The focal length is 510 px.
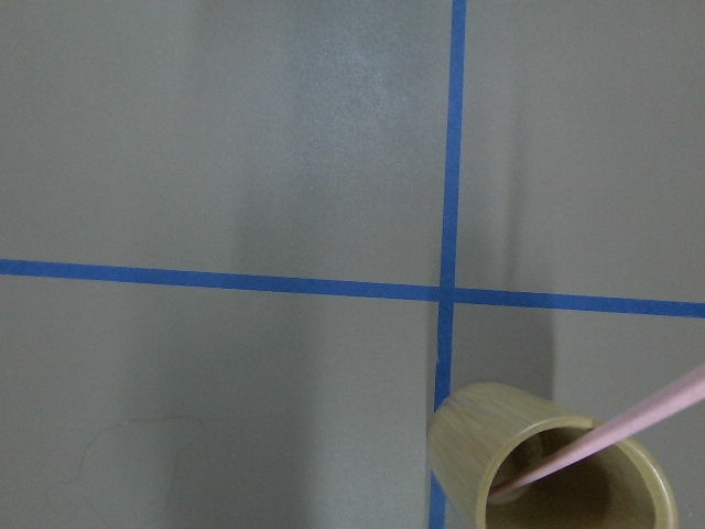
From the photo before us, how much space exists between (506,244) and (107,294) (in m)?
0.269

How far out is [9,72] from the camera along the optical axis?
1.151ft

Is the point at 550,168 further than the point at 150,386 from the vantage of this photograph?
Yes

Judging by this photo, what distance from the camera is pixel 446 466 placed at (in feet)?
0.861

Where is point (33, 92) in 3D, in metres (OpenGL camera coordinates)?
(-0.221, 0.118, -0.350)

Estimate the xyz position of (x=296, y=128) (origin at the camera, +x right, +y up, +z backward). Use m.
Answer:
(-0.039, 0.093, -0.352)

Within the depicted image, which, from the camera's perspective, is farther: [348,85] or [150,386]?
[348,85]

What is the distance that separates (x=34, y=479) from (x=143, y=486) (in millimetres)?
70

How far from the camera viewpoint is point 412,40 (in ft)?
1.184

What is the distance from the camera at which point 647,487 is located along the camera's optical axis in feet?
0.678

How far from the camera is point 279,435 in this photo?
330 mm

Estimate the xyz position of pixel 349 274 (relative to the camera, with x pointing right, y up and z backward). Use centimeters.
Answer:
(-0.3, -0.8, -34.2)

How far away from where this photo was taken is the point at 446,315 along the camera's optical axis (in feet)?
1.118

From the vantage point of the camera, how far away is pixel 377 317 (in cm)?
33.9

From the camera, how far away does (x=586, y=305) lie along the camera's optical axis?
0.344 m

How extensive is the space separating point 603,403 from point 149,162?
345 mm

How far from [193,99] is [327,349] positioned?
195 mm

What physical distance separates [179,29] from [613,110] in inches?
12.23

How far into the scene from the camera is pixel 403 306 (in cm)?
34.1

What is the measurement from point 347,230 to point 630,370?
211 mm
